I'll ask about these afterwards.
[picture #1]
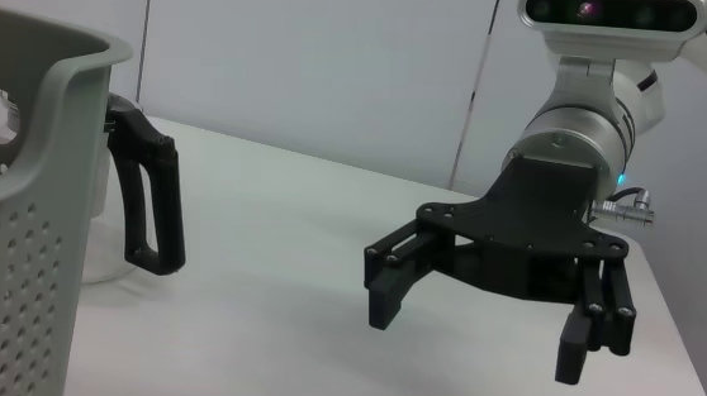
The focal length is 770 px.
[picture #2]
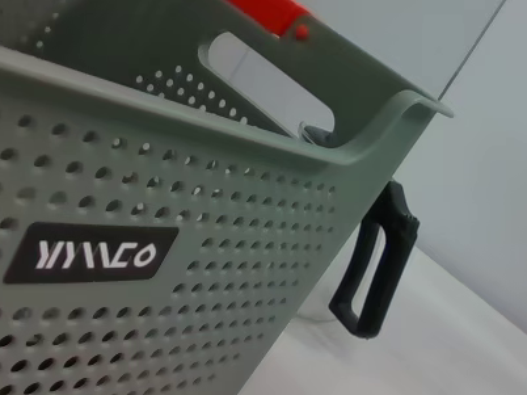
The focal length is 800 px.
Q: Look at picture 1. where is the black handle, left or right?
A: left
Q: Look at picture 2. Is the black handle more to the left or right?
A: right
